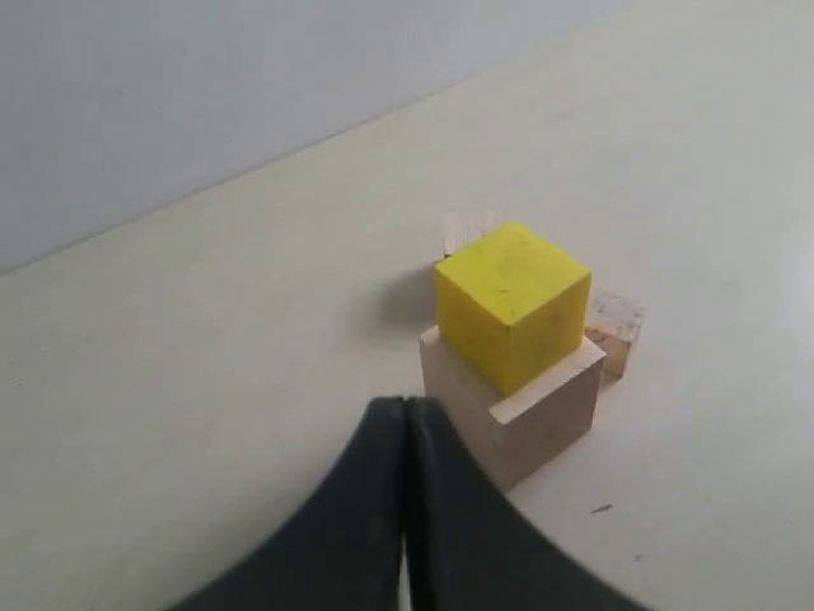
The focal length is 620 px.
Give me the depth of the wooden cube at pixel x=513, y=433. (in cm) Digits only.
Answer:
34.7
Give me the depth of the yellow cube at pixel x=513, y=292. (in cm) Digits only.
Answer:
32.0
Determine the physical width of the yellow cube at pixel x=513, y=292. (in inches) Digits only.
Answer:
3.4
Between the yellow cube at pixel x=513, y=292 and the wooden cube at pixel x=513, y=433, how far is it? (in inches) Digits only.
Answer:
3.3
